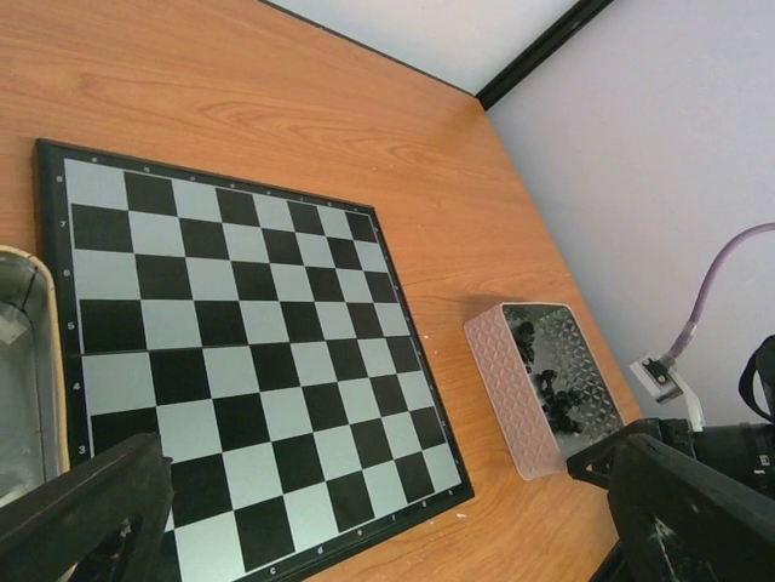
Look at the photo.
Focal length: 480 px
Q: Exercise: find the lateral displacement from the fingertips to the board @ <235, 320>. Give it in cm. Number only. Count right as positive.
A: -10.2
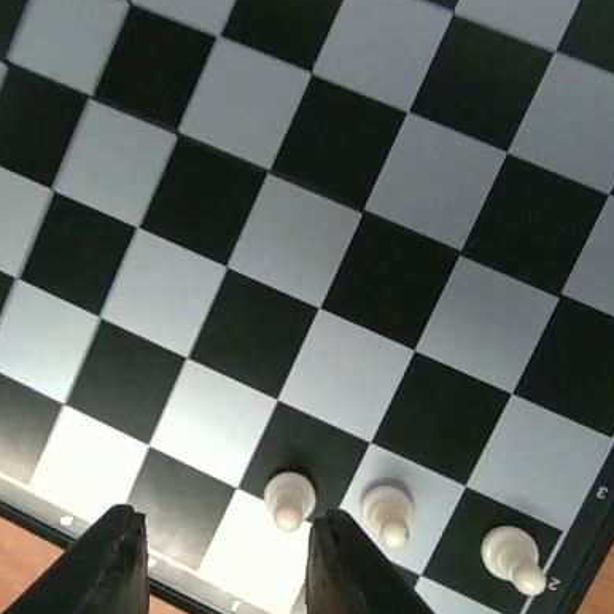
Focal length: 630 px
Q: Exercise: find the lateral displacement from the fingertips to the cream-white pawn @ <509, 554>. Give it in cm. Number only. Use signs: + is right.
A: 8.1
